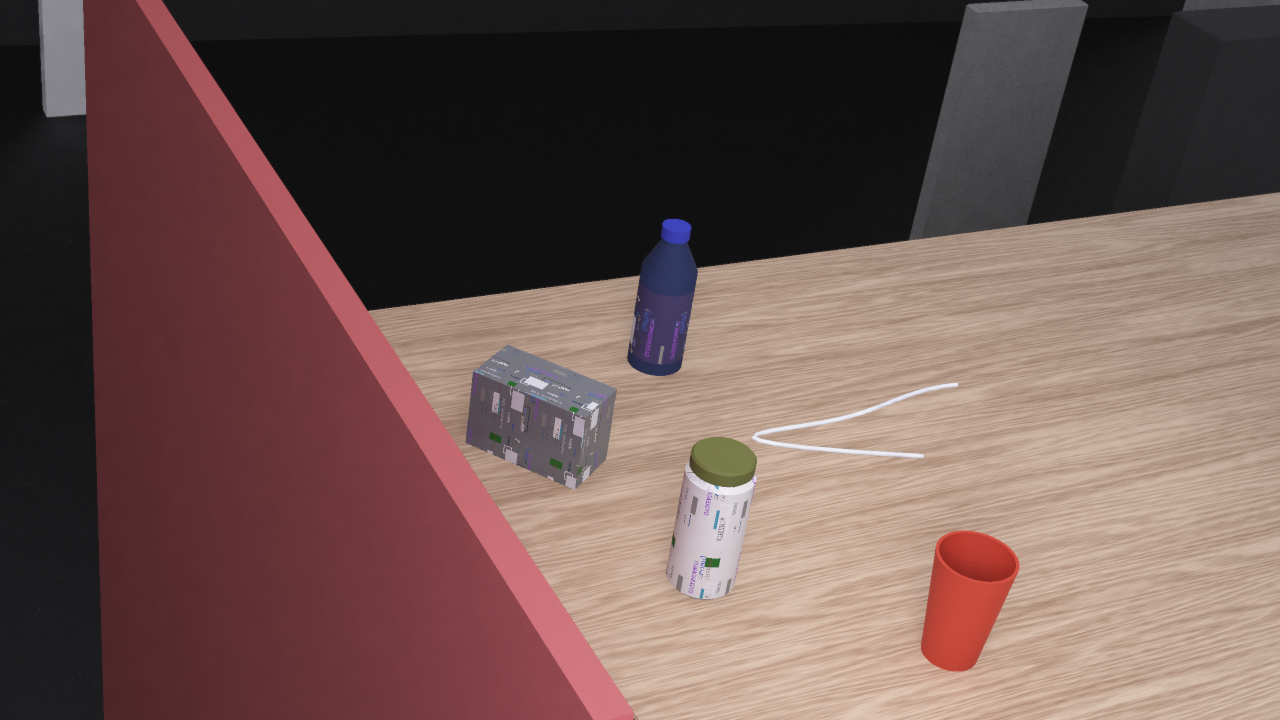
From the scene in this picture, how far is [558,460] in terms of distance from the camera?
171.1 cm

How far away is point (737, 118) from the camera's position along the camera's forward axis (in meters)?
4.621

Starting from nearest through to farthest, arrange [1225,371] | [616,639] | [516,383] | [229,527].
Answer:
[229,527] < [616,639] < [516,383] < [1225,371]

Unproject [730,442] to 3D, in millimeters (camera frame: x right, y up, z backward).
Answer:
(79, -72, -1570)

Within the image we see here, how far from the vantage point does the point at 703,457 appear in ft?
5.067

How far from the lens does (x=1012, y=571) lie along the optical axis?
5.044ft

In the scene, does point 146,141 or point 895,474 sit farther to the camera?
point 895,474

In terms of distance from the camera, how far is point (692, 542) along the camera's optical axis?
61.81 inches

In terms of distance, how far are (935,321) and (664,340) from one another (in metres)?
0.381

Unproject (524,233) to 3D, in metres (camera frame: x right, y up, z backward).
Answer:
(-0.254, 0.278, -3.942)

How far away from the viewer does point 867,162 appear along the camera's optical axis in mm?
4502

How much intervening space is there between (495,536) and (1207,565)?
1.052 m

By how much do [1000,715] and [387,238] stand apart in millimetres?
2524

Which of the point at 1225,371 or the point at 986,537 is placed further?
the point at 1225,371

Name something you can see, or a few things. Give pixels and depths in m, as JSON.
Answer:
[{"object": "box", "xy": [540, 416], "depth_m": 1.699}, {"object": "cup", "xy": [964, 599], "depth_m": 1.518}]

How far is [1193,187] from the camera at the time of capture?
294.3 cm

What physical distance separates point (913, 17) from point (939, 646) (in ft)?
13.363

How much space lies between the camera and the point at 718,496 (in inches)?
60.53
